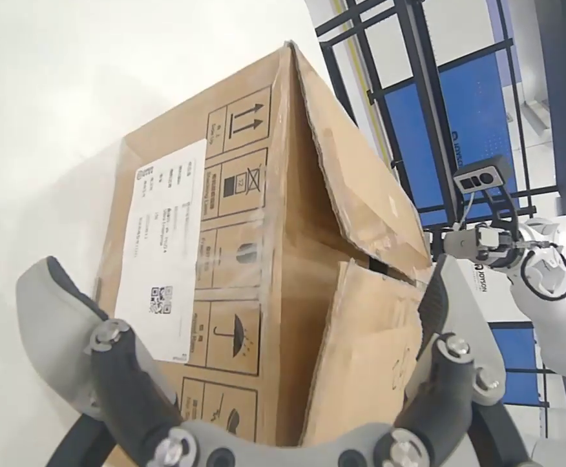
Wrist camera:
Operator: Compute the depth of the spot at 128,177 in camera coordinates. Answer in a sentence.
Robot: The distance from the camera to the spot at 128,177 is 23 centimeters.
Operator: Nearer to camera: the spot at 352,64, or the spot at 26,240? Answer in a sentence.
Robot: Between the spot at 352,64 and the spot at 26,240, the one closer to the camera is the spot at 26,240.
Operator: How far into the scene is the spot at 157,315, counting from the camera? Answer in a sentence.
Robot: The distance from the camera to the spot at 157,315 is 17 centimeters.
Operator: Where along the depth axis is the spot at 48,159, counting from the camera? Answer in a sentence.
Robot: The depth at the spot at 48,159 is 20 centimeters.
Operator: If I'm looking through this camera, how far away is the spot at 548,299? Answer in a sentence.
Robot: Relative to the camera, the spot at 548,299 sits at a depth of 38 centimeters.
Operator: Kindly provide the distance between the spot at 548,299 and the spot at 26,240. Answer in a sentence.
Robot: The direct distance between the spot at 548,299 and the spot at 26,240 works out to 55 centimeters.
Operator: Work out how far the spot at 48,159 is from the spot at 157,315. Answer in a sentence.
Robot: Taking depth into account, the spot at 48,159 and the spot at 157,315 are 13 centimeters apart.
